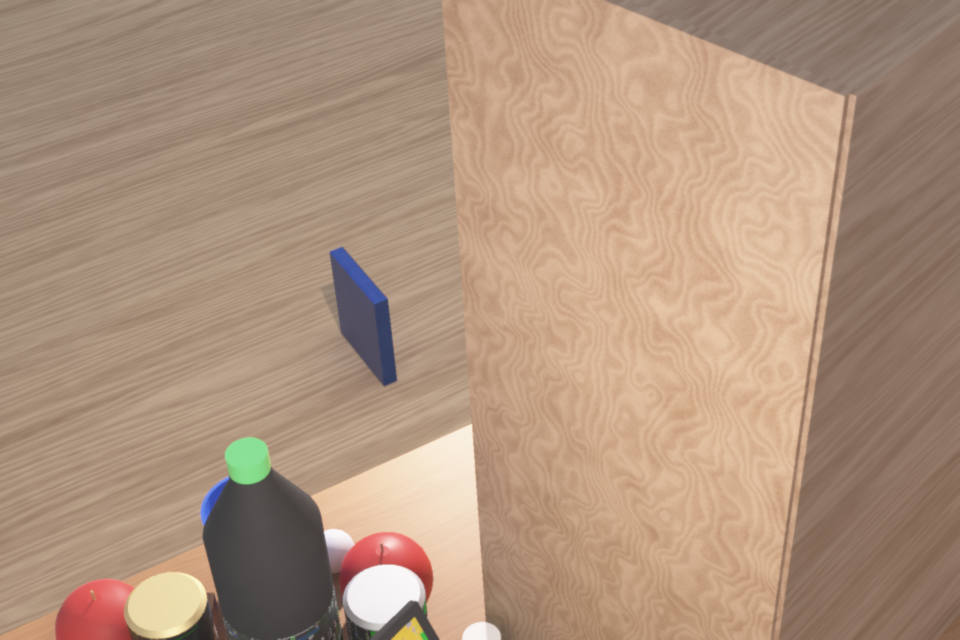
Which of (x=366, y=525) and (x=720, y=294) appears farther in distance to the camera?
(x=366, y=525)

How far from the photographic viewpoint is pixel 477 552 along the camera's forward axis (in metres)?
1.344

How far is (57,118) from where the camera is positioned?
12.197 feet

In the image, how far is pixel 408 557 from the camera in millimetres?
1251

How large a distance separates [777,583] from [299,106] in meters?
2.977

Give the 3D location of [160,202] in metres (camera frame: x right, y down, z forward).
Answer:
(-0.751, -0.276, 3.417)

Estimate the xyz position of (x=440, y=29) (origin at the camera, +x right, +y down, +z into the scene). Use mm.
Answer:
(-108, -794, 3971)

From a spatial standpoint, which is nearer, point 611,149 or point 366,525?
point 611,149

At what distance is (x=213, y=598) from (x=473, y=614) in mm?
231

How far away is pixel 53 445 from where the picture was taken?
2820 millimetres

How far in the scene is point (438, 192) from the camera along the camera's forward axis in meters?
3.396

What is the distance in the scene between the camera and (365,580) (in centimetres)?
117.0

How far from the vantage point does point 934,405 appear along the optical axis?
3.122 feet

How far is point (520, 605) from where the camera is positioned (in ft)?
3.754

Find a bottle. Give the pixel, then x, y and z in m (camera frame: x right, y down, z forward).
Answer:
[269,554], at (-0.150, 0.167, 1.036)

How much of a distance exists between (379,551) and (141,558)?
4.776 feet

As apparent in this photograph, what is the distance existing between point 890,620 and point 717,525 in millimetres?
282
